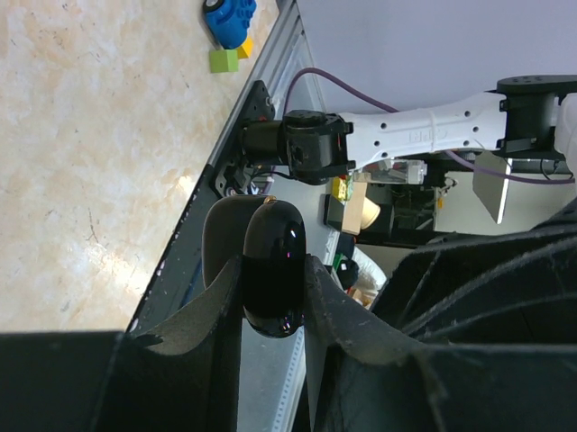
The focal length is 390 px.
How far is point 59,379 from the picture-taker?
0.102ft

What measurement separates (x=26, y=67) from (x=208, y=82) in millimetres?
231

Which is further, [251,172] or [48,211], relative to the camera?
[251,172]

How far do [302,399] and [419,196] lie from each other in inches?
218.15

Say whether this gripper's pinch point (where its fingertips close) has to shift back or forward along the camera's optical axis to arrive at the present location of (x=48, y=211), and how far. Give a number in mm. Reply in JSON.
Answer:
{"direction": "forward", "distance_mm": 141}

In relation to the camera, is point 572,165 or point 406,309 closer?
point 406,309

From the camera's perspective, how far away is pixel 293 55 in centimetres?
70.3

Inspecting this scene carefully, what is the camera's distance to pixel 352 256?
363.6 cm

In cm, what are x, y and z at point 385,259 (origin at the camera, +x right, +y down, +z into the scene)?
(113.9, 51.6, 464.4)

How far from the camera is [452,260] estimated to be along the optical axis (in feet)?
0.640

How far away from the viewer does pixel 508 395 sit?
1.24 inches

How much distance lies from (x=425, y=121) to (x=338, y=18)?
34.0cm

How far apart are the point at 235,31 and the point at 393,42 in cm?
37.2

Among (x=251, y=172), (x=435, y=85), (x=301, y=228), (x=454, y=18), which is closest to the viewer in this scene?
(x=301, y=228)

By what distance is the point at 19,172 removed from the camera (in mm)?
266

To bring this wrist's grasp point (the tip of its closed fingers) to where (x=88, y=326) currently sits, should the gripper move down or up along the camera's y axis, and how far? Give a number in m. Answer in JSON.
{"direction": "down", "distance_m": 0.077}

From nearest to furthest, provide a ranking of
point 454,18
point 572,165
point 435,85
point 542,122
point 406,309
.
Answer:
point 406,309 → point 572,165 → point 542,122 → point 454,18 → point 435,85

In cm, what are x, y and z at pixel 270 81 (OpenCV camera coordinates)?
(-2.9, -21.6, 62.3)

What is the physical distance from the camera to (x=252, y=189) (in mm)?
587

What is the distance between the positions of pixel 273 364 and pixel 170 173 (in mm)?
439

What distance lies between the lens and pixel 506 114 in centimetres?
46.7

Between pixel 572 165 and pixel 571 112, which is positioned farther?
pixel 571 112

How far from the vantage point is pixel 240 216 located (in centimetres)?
15.7

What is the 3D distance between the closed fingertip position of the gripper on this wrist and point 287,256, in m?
0.013

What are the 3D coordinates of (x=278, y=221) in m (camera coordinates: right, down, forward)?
(-0.004, 0.002, 0.139)

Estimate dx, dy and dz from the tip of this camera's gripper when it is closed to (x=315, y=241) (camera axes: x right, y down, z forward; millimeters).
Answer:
(67, 39, 746)

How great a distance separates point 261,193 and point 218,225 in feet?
1.500
